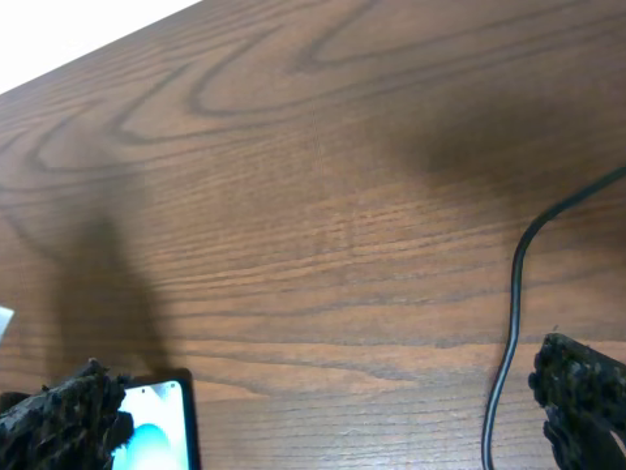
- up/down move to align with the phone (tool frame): 6.7 inches down.
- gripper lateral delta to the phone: 4.3 inches left.
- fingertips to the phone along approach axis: 6.1 inches.
